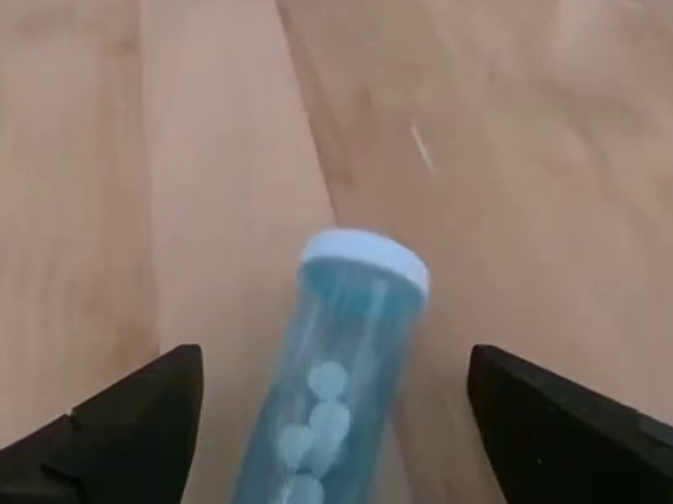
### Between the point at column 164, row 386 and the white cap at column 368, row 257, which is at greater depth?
white cap at column 368, row 257

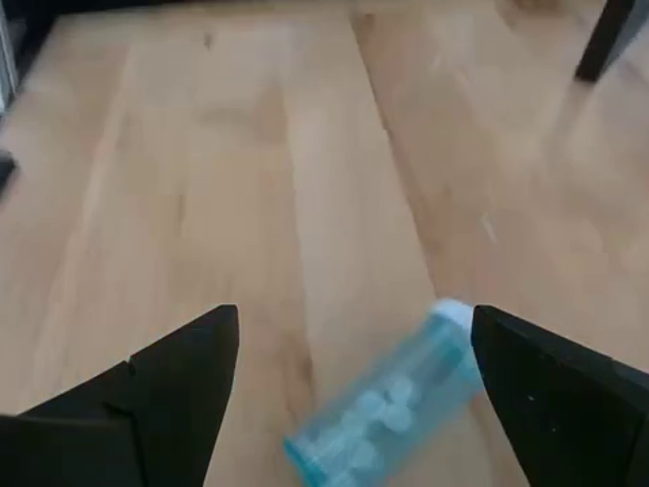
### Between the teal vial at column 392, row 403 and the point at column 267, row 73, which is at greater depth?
point at column 267, row 73

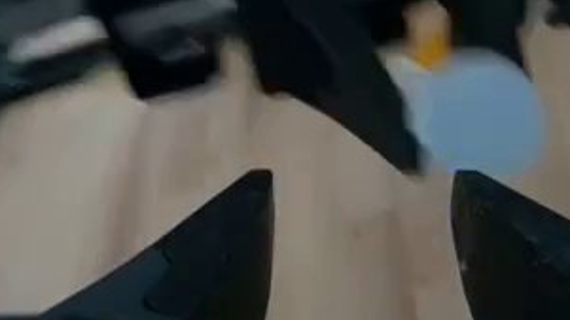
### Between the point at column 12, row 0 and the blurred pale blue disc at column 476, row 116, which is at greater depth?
point at column 12, row 0

